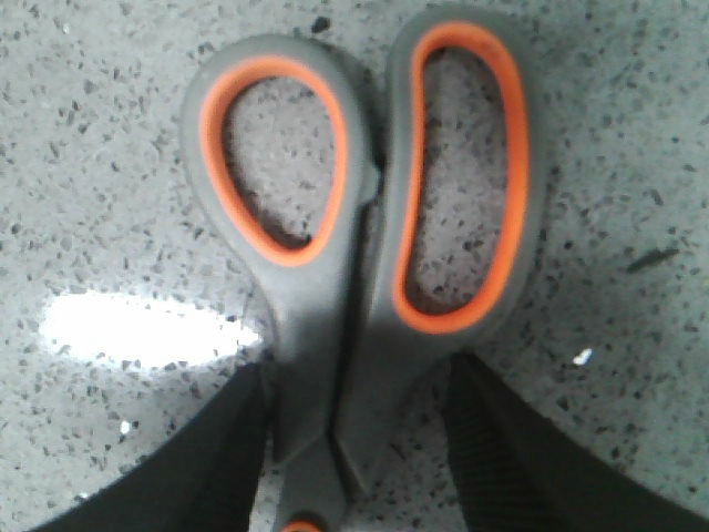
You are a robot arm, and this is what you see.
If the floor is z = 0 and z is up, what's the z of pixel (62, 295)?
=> 0.0 inches
